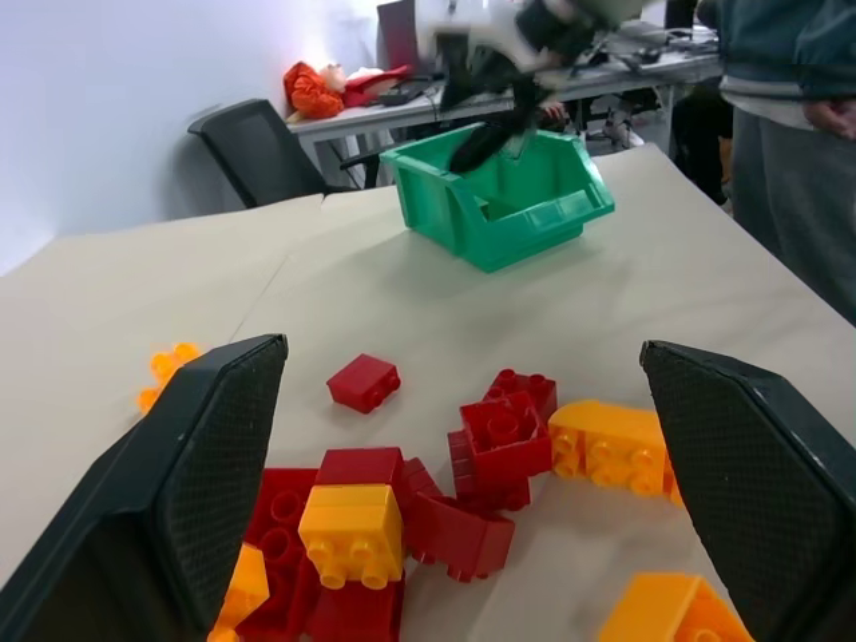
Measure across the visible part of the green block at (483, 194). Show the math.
Real size ≈ 18.5 cm
Edges: (407, 223), (589, 156)
Apparent size = √((589 − 407)² + (223 − 156)²) = 194 px
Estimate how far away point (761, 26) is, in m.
0.828
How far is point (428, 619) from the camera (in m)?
0.208
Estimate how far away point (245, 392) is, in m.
0.079
